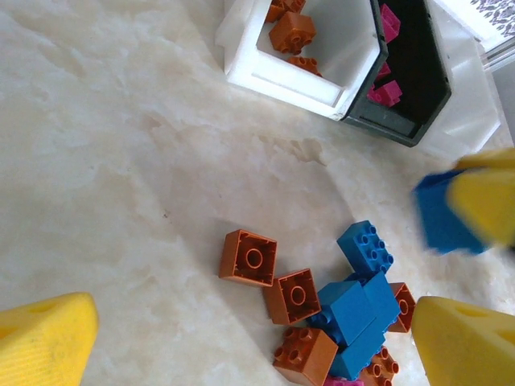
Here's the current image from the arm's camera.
[request] State whether the fingertips appear to the right or left of the orange-brown lego brick @ (294, 32) in the image.
[reply] left
[request] For a robot that picked up the blue brick @ (360, 243), which way would it carry it to reach the orange lego @ (247, 263), left or right in the frame?
[reply] left
